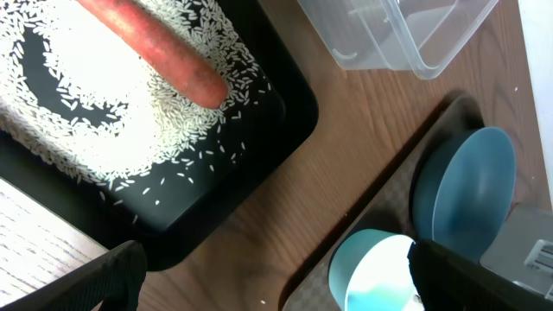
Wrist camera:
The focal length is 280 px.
If we moved the black tray @ [171, 231] instead of the camera, which way sideways would it need to go to be horizontally centred in the photo?
right
Looking at the picture, would you say the pale blue bowl @ [465, 182] is left or right of the black tray @ [171, 231]?
right
Lateral alignment with the carrot: which direction should the gripper move?
left
If a person carried the pale blue bowl @ [465, 182] to the carrot, would they be moving it farther from the camera or closer to the camera?
closer
